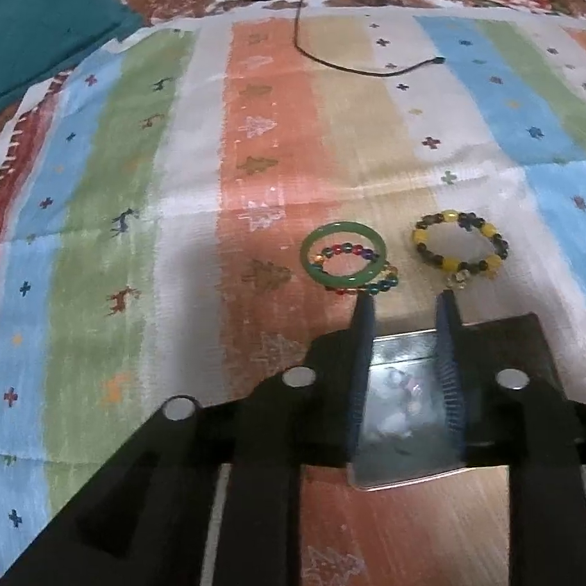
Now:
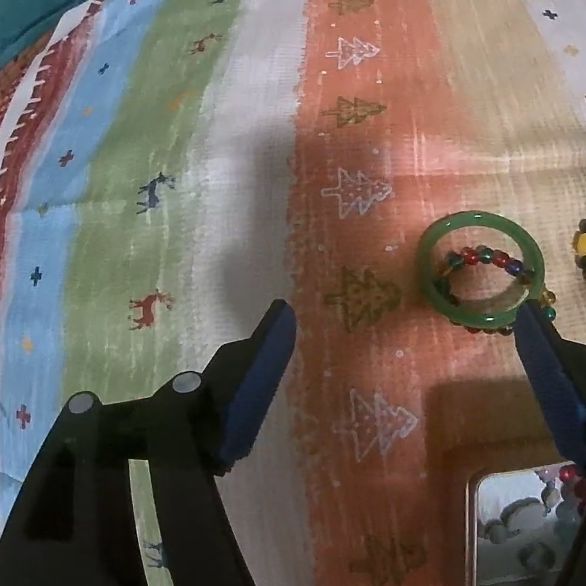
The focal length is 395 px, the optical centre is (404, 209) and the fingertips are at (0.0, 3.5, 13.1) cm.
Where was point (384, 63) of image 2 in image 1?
[278, 132]
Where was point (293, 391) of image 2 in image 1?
[223, 334]
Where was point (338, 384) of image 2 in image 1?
[253, 329]
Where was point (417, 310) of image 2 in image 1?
[303, 282]
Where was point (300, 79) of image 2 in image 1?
[221, 146]
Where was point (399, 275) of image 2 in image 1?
[290, 262]
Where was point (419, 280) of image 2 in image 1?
[303, 265]
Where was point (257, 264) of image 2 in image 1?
[197, 263]
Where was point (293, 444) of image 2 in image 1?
[225, 370]
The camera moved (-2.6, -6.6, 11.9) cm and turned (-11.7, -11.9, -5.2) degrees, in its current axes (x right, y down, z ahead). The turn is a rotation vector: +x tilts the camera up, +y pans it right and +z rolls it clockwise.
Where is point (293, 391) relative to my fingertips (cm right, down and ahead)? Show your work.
In image 1: (223, 334)
Lens distortion: large, but it mostly cancels out here
Corrected for the turn = (223, 334) rotated by (11.7, 11.9, 5.2) degrees = (314, 233)
Parallax in y = 233 - 391 = -158 px
Pixels from centre = 233 - 209 = 24 px
Depth = (focal length × move down - pixels from centre × move ahead) / parallax = (395 × (-6.6) - 24 × 11.9) / (-158) = (-2607 - 285.6) / (-158) = -2892.6 / (-158) = 18.3 cm
Right of the camera ≈ -5.8 cm
Down from the camera ≈ 9.4 cm
From the fingertips = (right, down, depth) - fingertips = (-5.8, 9.4, 18.3) - (0.0, 3.5, 13.1) = (-5.8, 5.9, 5.2) cm
Between the fingers? no
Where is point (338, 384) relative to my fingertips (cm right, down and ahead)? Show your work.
In image 1: (253, 329)
Lens distortion: large, but it mostly cancels out here
Corrected for the turn = (253, 329) rotated by (11.7, 11.9, 5.2) degrees = (339, 231)
Parallax in y = 231 - 384 = -153 px
Pixels from centre = 231 - 209 = 22 px
Depth = (focal length × move down - pixels from centre × move ahead) / parallax = (395 × (-6.6) - 22 × 11.9) / (-153) = (-2607 - 261.8) / (-153) = -2868.8 / (-153) = 18.8 cm
Right of the camera ≈ -3.4 cm
Down from the camera ≈ 9.1 cm
From the fingertips = (right, down, depth) - fingertips = (-3.4, 9.1, 18.8) - (0.0, 3.5, 13.1) = (-3.4, 5.6, 5.7) cm
Between the fingers? no
